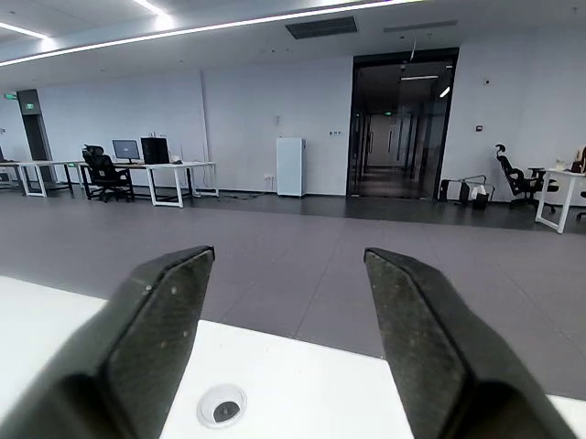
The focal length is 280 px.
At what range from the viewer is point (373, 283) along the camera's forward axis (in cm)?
9.3

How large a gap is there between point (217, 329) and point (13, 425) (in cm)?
42.4

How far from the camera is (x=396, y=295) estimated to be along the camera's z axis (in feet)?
0.257

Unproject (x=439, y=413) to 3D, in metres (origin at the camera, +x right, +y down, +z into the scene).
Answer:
(0.032, 0.039, 0.060)

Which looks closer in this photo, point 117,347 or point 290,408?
point 117,347

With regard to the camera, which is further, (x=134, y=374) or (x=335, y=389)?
(x=335, y=389)

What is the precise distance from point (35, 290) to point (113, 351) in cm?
71.8

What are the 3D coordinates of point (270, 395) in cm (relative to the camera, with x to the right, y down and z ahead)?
(-2.5, 18.9, 32.6)

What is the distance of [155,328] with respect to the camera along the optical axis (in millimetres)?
65

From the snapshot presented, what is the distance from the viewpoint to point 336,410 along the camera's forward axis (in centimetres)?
30.9

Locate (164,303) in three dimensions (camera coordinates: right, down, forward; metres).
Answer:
(-0.032, 0.017, 0.069)

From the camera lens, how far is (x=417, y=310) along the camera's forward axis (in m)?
0.068

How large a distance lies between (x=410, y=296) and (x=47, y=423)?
0.252 feet

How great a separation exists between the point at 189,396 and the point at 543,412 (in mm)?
361

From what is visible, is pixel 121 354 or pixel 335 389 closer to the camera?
pixel 121 354

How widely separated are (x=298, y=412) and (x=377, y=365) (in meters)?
0.127

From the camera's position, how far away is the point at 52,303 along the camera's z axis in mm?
522

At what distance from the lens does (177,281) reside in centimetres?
7.5

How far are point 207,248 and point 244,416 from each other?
0.926 ft

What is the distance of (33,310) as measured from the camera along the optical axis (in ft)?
1.633

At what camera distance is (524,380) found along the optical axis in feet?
0.162
